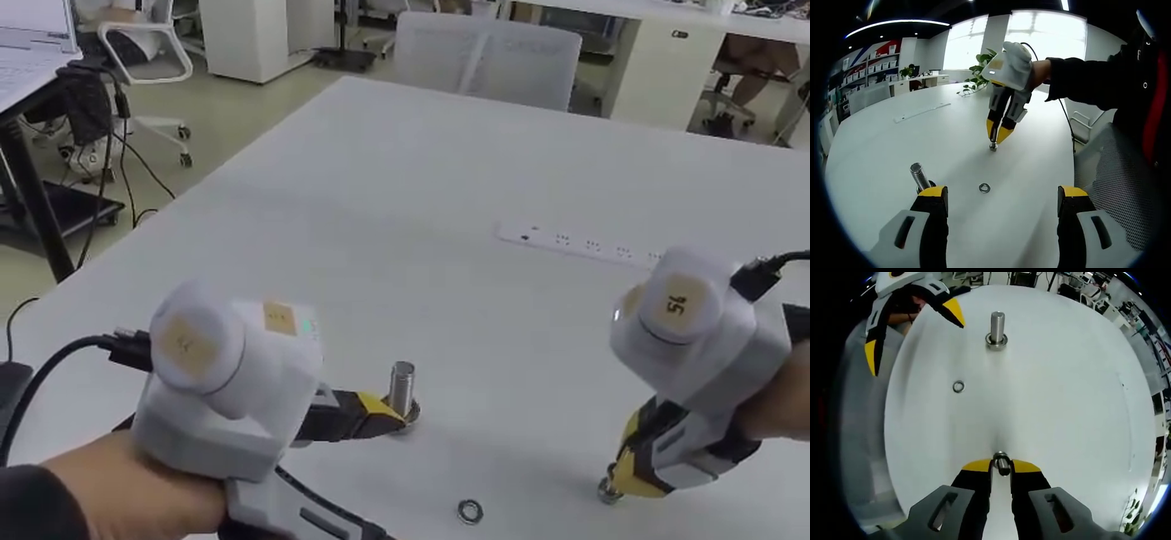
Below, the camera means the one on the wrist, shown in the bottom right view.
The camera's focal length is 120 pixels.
I'd like to know the distance between point (934, 378) and point (925, 332). I need it in centimeters. Round it. 14 cm or so.
Would you say point (904, 360) is behind point (1013, 445), depth-wise, from the camera's view? Answer yes or no. Yes.
Depth reading at point (934, 378) in centimeters? Round it. About 17 cm from the camera.
If you stretched a string from point (1013, 445) straight to point (1063, 430), how long would it be in centimeters? Round it. 8 cm or so.
What's the camera's distance to point (925, 332) in centimeters? Round it. Maybe 20 cm.
